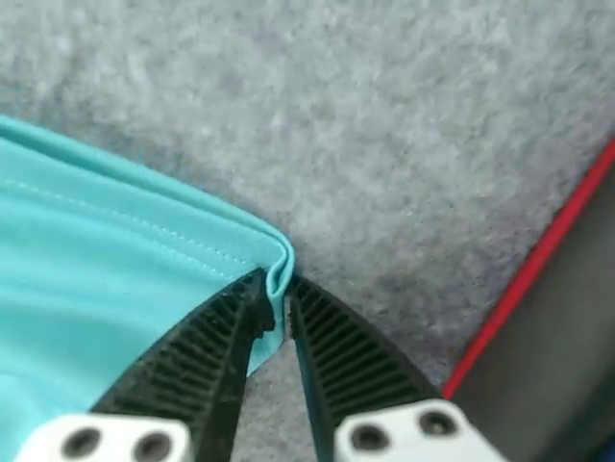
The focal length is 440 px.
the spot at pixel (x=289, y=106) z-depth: 0.101 metres
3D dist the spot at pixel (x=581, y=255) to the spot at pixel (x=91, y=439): 0.100 metres
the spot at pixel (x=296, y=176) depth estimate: 0.108 metres
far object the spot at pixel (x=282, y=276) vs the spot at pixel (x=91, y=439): the spot at pixel (x=282, y=276)
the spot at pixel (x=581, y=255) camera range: 0.091 metres
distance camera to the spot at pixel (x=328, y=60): 0.098 metres
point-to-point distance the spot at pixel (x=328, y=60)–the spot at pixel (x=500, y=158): 0.048 metres
